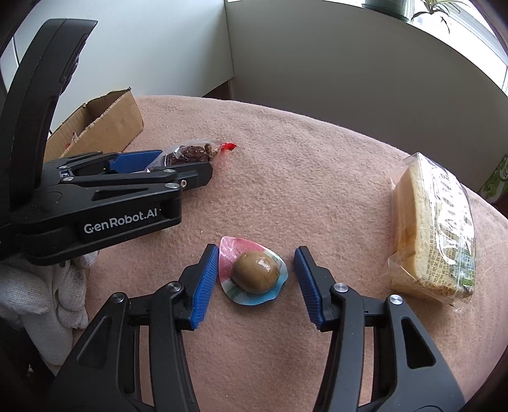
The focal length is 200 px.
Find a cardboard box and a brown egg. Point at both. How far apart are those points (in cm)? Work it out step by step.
Cardboard box: pixel (106, 123), depth ≈ 16.4 cm
Brown egg: pixel (254, 271), depth ≈ 10.5 cm
Offset in the image plane ≈ 21.2 cm
Depth offset = 16.4 - 10.5 = 5.9 cm
Distance = sqrt(offset in the image plane^2 + depth offset^2) = sqrt(21.2^2 + 5.9^2) = 22.0 cm
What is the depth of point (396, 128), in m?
0.481
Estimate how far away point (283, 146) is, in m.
0.182
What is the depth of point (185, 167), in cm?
12.8
